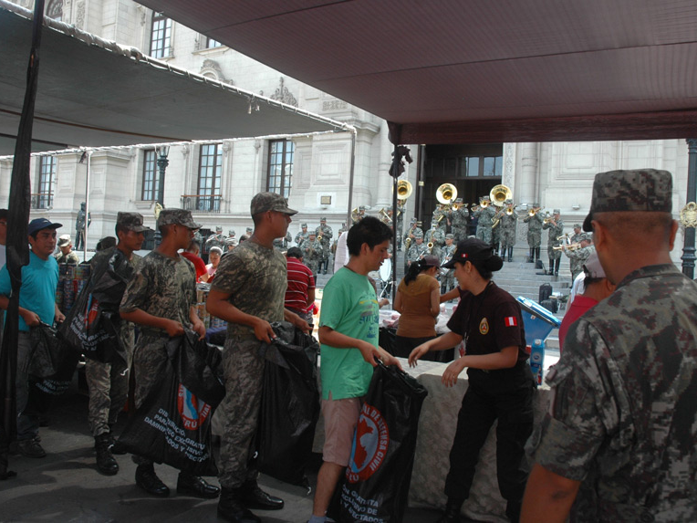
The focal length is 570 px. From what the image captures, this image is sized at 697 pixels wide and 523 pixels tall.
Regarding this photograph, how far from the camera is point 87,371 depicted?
4.24m

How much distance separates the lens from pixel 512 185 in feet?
68.9

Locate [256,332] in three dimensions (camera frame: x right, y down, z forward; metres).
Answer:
(-0.51, 0.39, 3.17)

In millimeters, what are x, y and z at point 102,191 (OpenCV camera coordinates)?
(-13168, -3765, 30754)

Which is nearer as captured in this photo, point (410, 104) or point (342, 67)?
point (342, 67)

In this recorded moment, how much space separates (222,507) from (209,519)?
14 cm

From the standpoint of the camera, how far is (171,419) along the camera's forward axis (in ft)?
11.6

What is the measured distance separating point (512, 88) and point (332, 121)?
94.3 inches

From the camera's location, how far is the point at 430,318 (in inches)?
198

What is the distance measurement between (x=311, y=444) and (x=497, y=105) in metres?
2.98

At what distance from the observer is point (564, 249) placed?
1555 cm

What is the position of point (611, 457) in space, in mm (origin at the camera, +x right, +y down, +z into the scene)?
(620, 462, 1330)

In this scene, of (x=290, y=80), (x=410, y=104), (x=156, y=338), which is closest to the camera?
(x=156, y=338)

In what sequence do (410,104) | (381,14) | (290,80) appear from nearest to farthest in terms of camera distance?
(381,14) < (410,104) < (290,80)

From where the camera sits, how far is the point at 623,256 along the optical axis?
1.42m

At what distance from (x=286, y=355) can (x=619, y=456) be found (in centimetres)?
215

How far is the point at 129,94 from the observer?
16.1 feet

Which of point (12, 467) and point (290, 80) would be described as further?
point (290, 80)

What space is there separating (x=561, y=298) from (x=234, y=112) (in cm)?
1057

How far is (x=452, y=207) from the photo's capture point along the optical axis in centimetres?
1868

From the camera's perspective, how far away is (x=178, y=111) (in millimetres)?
5475

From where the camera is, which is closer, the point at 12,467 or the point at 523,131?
the point at 12,467

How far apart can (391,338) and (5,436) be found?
10.5 ft
